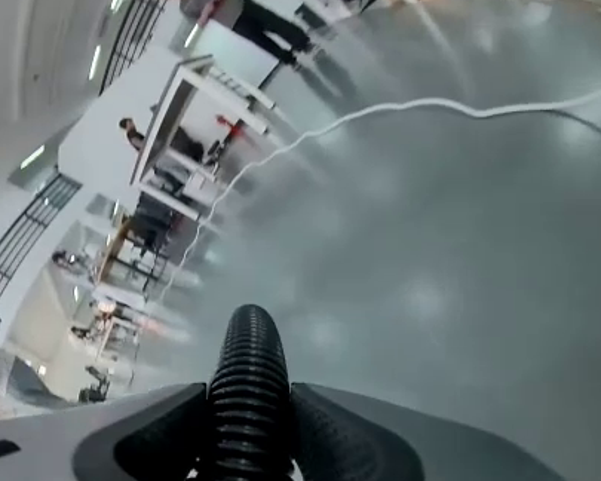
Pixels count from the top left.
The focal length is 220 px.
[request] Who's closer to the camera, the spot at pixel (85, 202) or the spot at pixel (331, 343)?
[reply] The spot at pixel (331, 343)
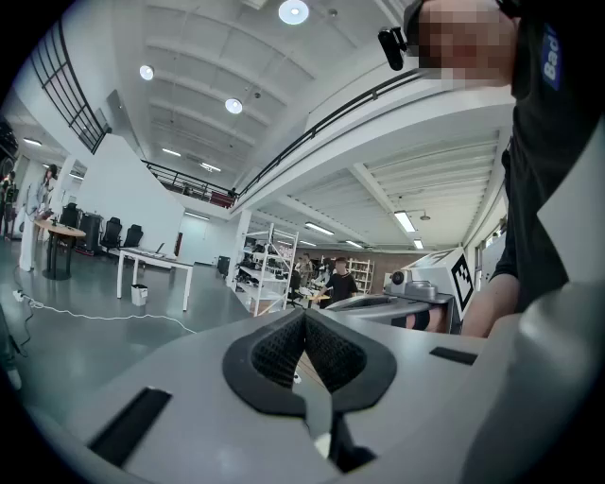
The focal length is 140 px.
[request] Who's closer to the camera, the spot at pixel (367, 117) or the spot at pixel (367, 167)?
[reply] The spot at pixel (367, 117)
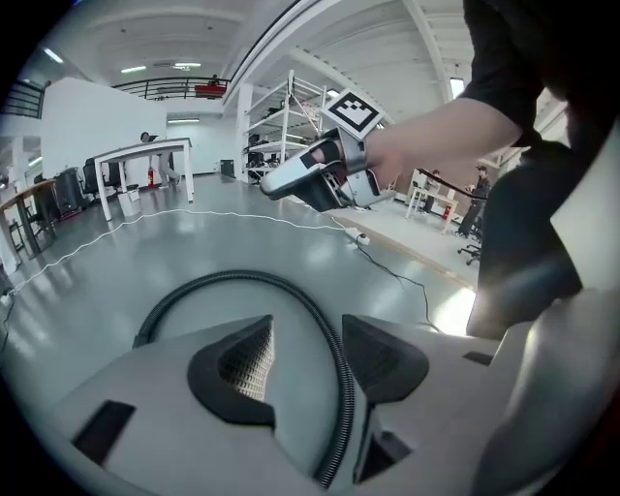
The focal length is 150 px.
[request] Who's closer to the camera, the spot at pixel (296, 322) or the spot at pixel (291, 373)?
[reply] The spot at pixel (291, 373)
